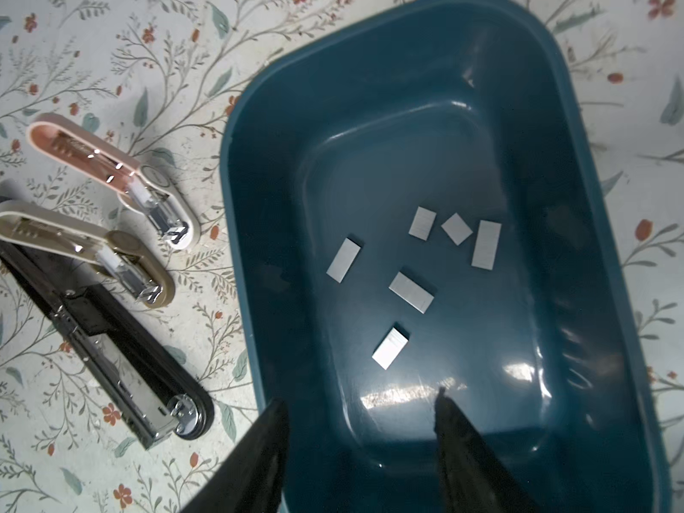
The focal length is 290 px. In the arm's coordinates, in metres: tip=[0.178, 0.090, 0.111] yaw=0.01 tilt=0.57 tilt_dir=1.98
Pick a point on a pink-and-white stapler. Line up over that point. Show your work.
Pink-and-white stapler: pixel (113, 173)
Spot straight below the gripper: (394, 340)
Gap right in the image ≈ -0.202 m
Gap up in the image ≈ 0.110 m
Image right, in the arm's axes = (cos(yaw), sin(yaw)) = (cos(0.01), sin(0.01)) = (1.000, 0.010)
Image up, in the arm's axes = (-sin(yaw), cos(yaw)) = (-0.010, 1.000)
Move = gap right × image right + gap up × image up = -0.202 × (1.000, 0.010) + 0.110 × (-0.010, 1.000) = (-0.203, 0.108) m
Target = tip + move = (0.178, 0.090) + (-0.203, 0.108) = (-0.025, 0.198) m
Distance to move = √((-0.203)² + 0.108²) = 0.230 m
Lined up to begin with (within 0.02 m)? 0.230 ≥ 0.02, so no
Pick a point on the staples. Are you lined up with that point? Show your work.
Staples: pixel (411, 292)
Spot straight below the gripper: (394, 340)
Gap right in the image ≈ 0.011 m
Gap up in the image ≈ 0.030 m
Image right, in the arm's axes = (cos(yaw), sin(yaw)) = (cos(0.01), sin(0.01)) = (1.000, 0.010)
Image up, in the arm's axes = (-sin(yaw), cos(yaw)) = (-0.010, 1.000)
Move = gap right × image right + gap up × image up = 0.011 × (1.000, 0.010) + 0.030 × (-0.010, 1.000) = (0.011, 0.030) m
Target = tip + move = (0.178, 0.090) + (0.011, 0.030) = (0.189, 0.120) m
Distance to move = √(0.011² + 0.030²) = 0.032 m
Lined up (within 0.02 m)? 0.032 ≥ 0.02, so no
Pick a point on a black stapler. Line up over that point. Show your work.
Black stapler: pixel (113, 351)
Spot straight below the gripper: (394, 340)
Gap right in the image ≈ -0.212 m
Gap up in the image ≈ -0.014 m
Image right, in the arm's axes = (cos(yaw), sin(yaw)) = (cos(0.01), sin(0.01)) = (1.000, 0.010)
Image up, in the arm's axes = (-sin(yaw), cos(yaw)) = (-0.010, 1.000)
Move = gap right × image right + gap up × image up = -0.212 × (1.000, 0.010) + (-0.014) × (-0.010, 1.000) = (-0.212, -0.016) m
Target = tip + move = (0.178, 0.090) + (-0.212, -0.016) = (-0.034, 0.074) m
Distance to move = √((-0.212)² + (-0.016)²) = 0.213 m
Lined up to begin with (within 0.02 m)? 0.213 ≥ 0.02, so no
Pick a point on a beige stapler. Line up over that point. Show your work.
Beige stapler: pixel (83, 248)
Spot straight below the gripper: (394, 340)
Gap right in the image ≈ -0.232 m
Gap up in the image ≈ 0.059 m
Image right, in the arm's axes = (cos(yaw), sin(yaw)) = (cos(0.01), sin(0.01)) = (1.000, 0.010)
Image up, in the arm's axes = (-sin(yaw), cos(yaw)) = (-0.010, 1.000)
Move = gap right × image right + gap up × image up = -0.232 × (1.000, 0.010) + 0.059 × (-0.010, 1.000) = (-0.233, 0.057) m
Target = tip + move = (0.178, 0.090) + (-0.233, 0.057) = (-0.055, 0.147) m
Distance to move = √((-0.233)² + 0.057²) = 0.240 m
Lined up to begin with (within 0.02 m)? 0.240 ≥ 0.02, so no
